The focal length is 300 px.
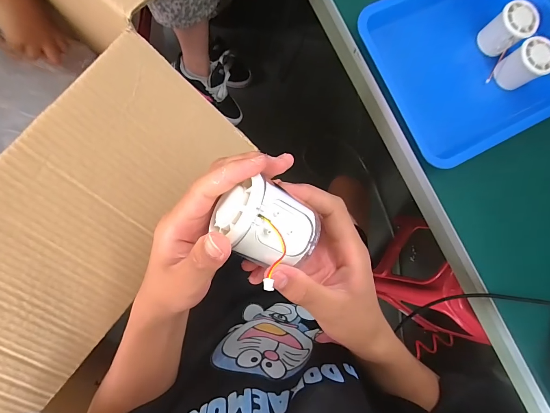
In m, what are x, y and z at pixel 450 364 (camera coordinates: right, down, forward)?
(0.626, 0.564, 1.034)

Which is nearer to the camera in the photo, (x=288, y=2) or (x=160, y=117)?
(x=160, y=117)

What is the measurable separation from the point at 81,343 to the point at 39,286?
73 mm

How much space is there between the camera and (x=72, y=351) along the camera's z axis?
309 mm

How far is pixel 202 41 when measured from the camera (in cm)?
82.0

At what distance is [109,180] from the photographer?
0.304m

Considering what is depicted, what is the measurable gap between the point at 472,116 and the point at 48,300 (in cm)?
63.9

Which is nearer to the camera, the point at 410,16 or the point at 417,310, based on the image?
the point at 410,16

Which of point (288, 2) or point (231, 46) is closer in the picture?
point (288, 2)

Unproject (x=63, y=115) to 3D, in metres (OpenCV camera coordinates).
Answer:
(-0.198, -0.085, 0.282)

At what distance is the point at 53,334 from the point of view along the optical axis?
0.302 meters

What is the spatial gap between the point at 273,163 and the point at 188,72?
833mm

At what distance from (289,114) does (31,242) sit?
1052 mm

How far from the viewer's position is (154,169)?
320 mm

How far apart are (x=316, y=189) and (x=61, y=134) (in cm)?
24.6

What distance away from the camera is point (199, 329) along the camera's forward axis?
0.433 m

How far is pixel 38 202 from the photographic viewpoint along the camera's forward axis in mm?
286

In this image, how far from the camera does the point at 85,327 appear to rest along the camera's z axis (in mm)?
310

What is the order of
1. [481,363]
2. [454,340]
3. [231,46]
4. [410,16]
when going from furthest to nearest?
1. [231,46]
2. [454,340]
3. [481,363]
4. [410,16]

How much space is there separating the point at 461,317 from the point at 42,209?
883 mm

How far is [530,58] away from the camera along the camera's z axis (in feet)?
1.411

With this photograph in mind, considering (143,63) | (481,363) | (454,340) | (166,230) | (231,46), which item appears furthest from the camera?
(231,46)

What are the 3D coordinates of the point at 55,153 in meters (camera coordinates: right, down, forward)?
(-0.207, -0.050, 0.284)
